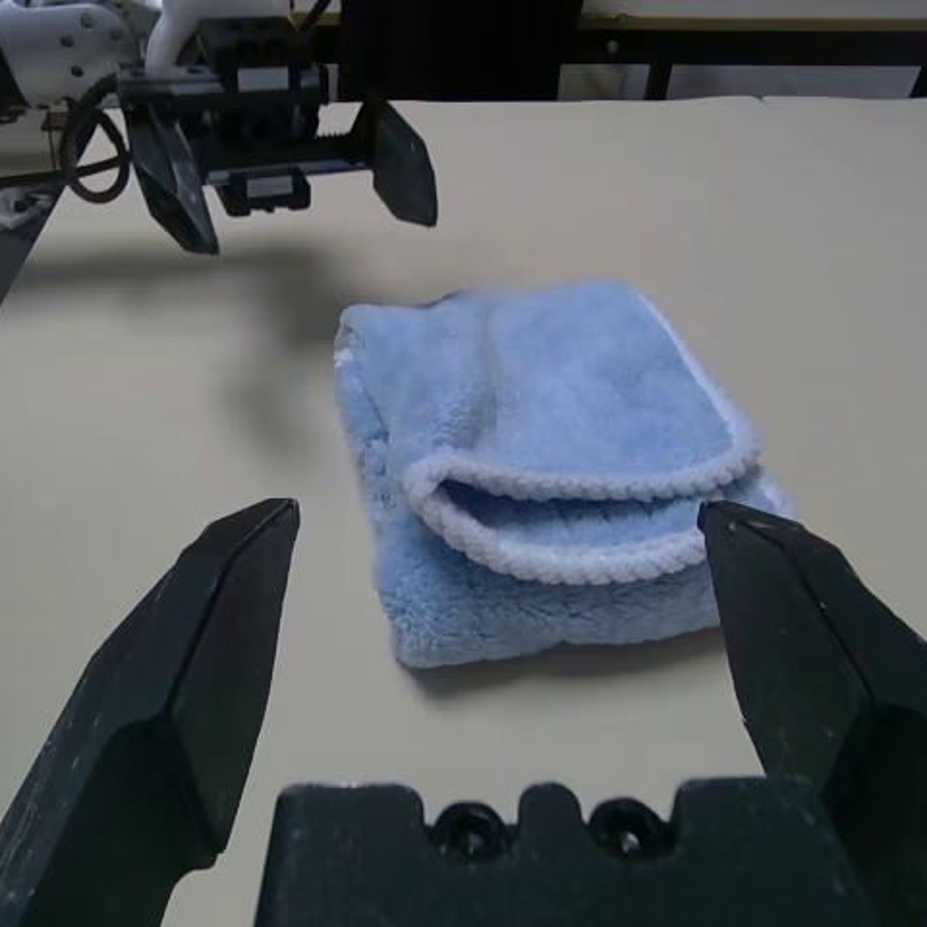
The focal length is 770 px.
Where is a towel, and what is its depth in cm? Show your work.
Location: (524, 387)
Edges: (361, 491), (758, 441)
Size in pixels = √((758 − 361)² + (491 − 441)²) = 400 px
Real size ≈ 11.7 cm
Distance from the camera = focal length × real size ÷ size in pixels = 770 × 11.7 ÷ 400 = 22.5 cm
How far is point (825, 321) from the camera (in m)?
0.38
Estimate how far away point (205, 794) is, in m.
0.08
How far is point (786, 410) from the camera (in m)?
0.31
